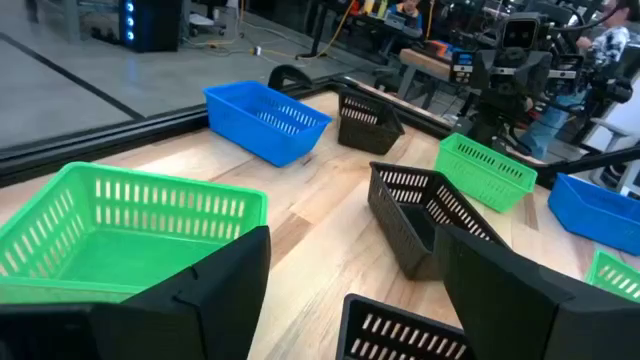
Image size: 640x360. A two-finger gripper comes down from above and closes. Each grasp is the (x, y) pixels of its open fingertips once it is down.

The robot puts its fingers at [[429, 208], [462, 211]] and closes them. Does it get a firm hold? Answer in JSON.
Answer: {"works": true}

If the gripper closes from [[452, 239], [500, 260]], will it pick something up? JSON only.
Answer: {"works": true}

